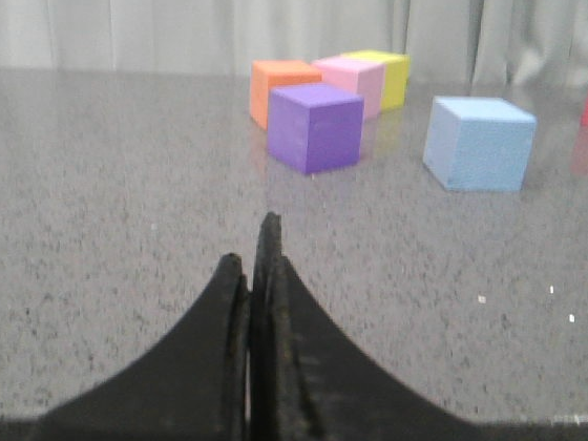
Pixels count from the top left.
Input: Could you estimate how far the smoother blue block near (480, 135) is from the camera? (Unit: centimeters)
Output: 39.6 cm from the camera.
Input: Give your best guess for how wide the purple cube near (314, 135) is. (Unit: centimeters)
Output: Somewhere near 8.2 cm.
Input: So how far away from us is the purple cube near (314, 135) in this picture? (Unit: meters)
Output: Roughly 0.421 m from the viewpoint.
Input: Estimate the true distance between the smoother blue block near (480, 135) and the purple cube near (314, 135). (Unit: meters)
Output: I get 0.127 m.
